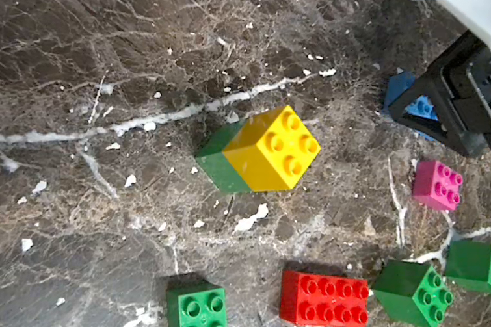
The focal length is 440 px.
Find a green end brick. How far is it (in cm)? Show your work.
Pixel: (412, 290)
Endpoints: (404, 322), (420, 264)
Apparent size = √((420 − 404)² + (322 − 264)²) = 60 px
Physical size ≈ 4.4 cm
Distance = focal length × physical size / apparent size = 440 × 4.4 / 60 = 32.3 cm
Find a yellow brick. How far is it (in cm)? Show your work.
Pixel: (274, 147)
Endpoints: (242, 176), (305, 126)
Apparent size = √((305 − 242)² + (176 − 126)²) = 80 px
Physical size ≈ 4.5 cm
Distance = focal length × physical size / apparent size = 440 × 4.5 / 80 = 24.8 cm
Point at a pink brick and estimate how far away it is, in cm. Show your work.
Pixel: (438, 185)
Endpoints: (413, 180), (460, 190)
Apparent size = √((460 − 413)² + (190 − 180)²) = 48 px
Physical size ≈ 4.1 cm
Distance = focal length × physical size / apparent size = 440 × 4.1 / 48 = 37.6 cm
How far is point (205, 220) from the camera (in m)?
0.294
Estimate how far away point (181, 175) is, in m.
0.291
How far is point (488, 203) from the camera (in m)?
0.428
